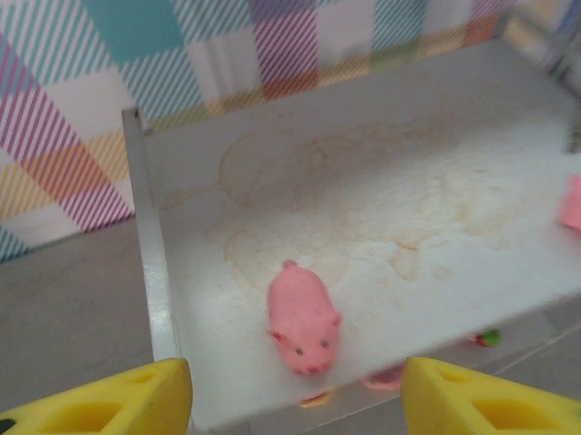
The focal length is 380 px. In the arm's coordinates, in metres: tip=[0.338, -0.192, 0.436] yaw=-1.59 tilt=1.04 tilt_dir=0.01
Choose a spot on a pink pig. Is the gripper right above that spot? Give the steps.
Pink pig: pixel (302, 319)
Where the gripper would land: (306, 426)
Offset right in the picture ≈ 0.000 m
Offset up in the picture ≈ 0.039 m
Picture right, in the arm's axes = (cos(yaw), sin(yaw)) = (cos(-1.59), sin(-1.59)) = (-0.019, -1.000)
Picture up, in the arm's axes = (-sin(yaw), cos(yaw)) = (1.000, -0.019)
Move = offset right × picture right + offset up × picture up = 0.000 × (-0.019, -1.000) + 0.039 × (1.000, -0.019) = (0.039, -0.001) m
New position = tip + move = (0.338, -0.192) + (0.039, -0.001) = (0.377, -0.193) m
Distance to move = √(0.039² + (-0.001)²) = 0.039 m
Lined up (within 0.02 m)? 0.039 ≥ 0.02, so no
